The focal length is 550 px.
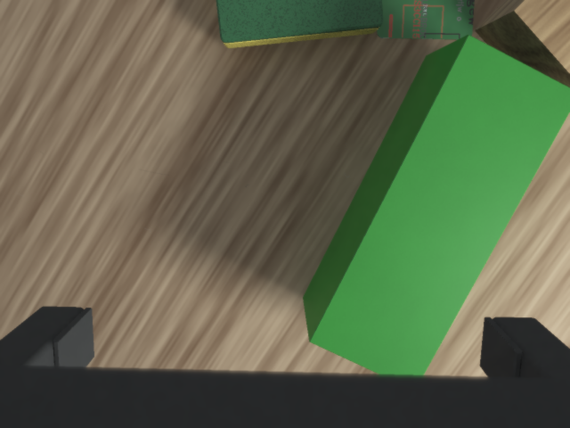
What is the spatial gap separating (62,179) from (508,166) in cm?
24.3

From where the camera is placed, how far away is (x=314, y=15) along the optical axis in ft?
0.934

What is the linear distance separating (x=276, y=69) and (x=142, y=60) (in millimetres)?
76

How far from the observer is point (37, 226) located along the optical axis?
32.5 centimetres

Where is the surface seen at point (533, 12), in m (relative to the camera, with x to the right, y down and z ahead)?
(0.117, -0.095, 0.259)

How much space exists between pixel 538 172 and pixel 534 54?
7.7 centimetres

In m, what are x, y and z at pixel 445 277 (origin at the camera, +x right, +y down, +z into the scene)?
(0.076, 0.030, 0.259)

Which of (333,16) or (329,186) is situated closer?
(333,16)

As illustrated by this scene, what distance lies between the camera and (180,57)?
12.25 inches

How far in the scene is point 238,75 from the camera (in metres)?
0.313

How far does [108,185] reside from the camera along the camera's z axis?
0.322 metres

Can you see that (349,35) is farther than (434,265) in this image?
Yes

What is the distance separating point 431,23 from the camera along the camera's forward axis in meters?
0.309

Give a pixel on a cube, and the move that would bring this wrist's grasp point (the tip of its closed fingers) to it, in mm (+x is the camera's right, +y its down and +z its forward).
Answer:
(533, 35), offset (118, -118, 115)

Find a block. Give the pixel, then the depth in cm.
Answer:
[433, 206], 25.4 cm

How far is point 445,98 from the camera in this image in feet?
0.808

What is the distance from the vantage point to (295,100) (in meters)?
0.315

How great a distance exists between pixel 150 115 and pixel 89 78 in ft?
0.130

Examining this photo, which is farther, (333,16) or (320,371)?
(320,371)
